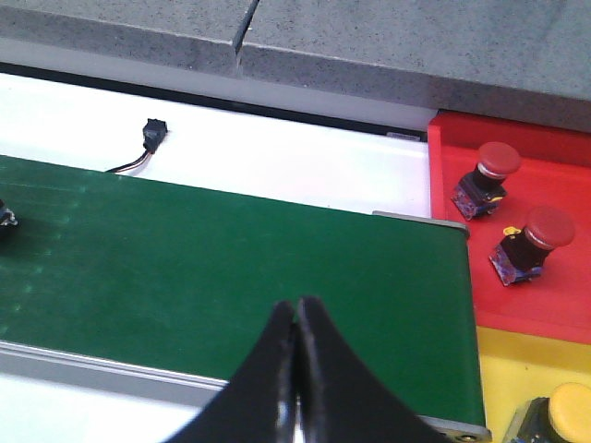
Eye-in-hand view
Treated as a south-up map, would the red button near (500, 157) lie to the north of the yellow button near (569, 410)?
no
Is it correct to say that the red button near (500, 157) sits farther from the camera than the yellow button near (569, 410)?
yes
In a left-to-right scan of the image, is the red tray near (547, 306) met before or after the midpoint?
after
